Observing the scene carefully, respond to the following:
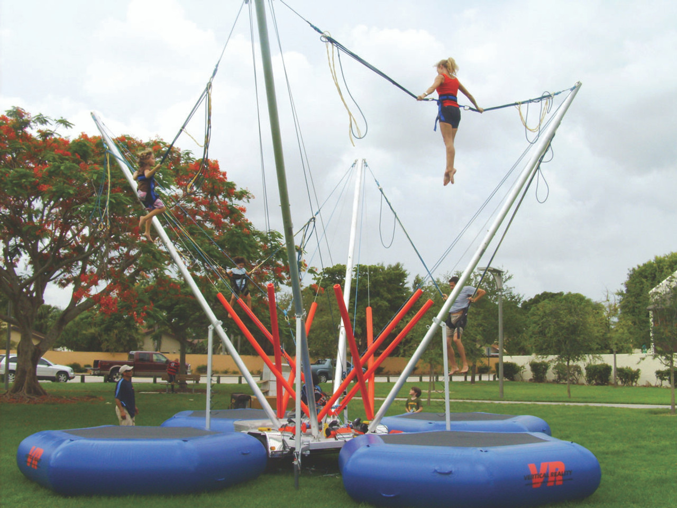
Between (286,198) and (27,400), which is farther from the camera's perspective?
(27,400)

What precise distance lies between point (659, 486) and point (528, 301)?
204 ft

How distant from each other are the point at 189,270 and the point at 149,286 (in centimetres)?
130

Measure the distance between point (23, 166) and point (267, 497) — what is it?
38.8 feet

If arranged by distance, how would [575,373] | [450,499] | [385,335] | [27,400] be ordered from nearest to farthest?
1. [450,499]
2. [385,335]
3. [27,400]
4. [575,373]

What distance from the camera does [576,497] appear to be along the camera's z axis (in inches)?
270

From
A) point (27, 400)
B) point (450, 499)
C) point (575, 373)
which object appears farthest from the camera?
point (575, 373)

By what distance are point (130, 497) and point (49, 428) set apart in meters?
6.41

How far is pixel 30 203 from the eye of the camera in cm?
1557

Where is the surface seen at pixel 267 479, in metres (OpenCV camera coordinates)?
(-1.00, 3.16, 8.38)

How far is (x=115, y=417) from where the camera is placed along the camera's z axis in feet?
46.2

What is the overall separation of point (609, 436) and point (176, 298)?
13610 mm

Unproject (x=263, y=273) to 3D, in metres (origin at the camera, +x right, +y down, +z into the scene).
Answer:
(-2.11, 0.55, 16.84)

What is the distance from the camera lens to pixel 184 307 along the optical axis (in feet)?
77.8

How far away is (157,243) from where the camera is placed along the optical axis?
16.4m

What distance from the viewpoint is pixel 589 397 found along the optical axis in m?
23.1

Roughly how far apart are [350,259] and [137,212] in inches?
230

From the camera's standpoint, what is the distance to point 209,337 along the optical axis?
937 centimetres

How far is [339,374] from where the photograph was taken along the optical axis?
36.2 feet

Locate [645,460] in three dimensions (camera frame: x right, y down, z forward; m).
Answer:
(4.76, 3.19, 9.24)

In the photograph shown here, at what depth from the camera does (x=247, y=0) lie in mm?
6527

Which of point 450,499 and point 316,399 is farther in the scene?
point 316,399

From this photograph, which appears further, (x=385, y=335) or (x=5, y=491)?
(x=385, y=335)
